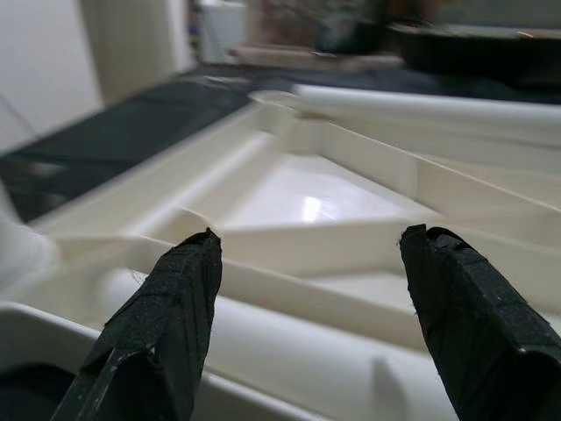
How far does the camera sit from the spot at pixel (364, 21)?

39.7 inches

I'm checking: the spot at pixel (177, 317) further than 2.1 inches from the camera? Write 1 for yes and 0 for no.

1

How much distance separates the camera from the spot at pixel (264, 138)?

12.4 inches

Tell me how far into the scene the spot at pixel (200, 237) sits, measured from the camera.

3.9 inches

